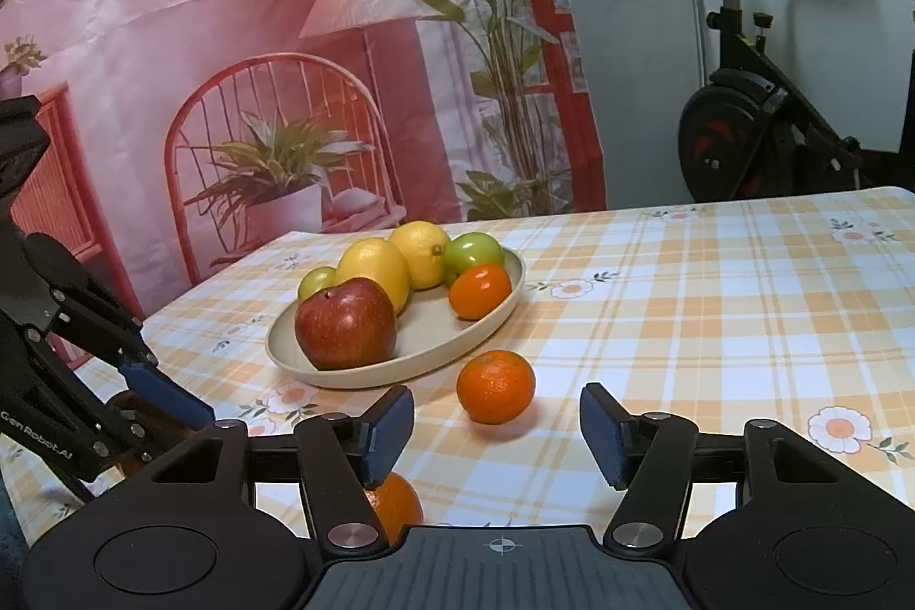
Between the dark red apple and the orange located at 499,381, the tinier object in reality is the orange.
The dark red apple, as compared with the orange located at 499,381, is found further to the left in the image.
